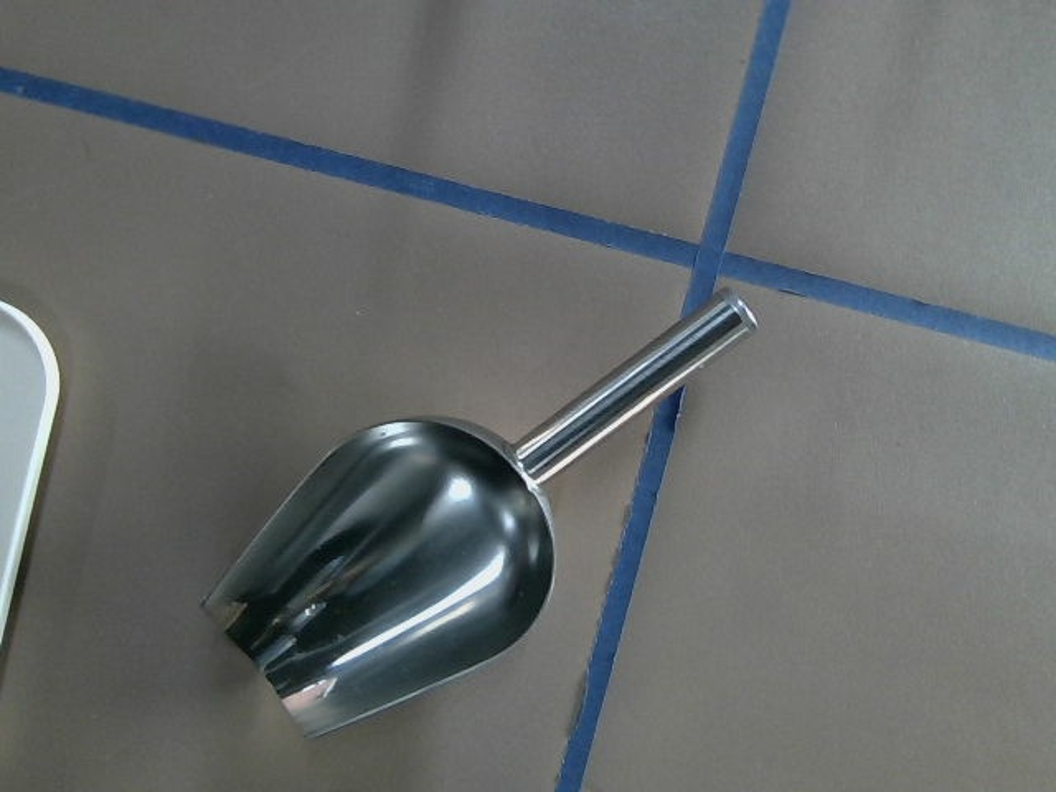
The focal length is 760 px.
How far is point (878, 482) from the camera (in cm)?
31.6
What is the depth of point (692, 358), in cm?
25.9
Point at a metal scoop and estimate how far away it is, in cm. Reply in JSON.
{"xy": [401, 568], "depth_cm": 29.1}
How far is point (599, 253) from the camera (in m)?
0.312
